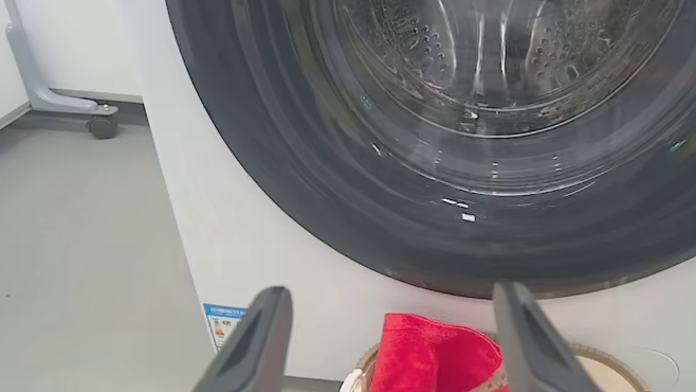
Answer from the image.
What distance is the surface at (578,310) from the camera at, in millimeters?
around 485 millimeters

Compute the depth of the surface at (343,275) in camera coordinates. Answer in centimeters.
around 51 centimeters

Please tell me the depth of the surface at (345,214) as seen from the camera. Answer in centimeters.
around 42 centimeters

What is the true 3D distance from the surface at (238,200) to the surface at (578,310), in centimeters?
around 34 centimeters

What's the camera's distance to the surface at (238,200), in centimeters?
around 48 centimeters

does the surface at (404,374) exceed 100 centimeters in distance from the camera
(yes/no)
no

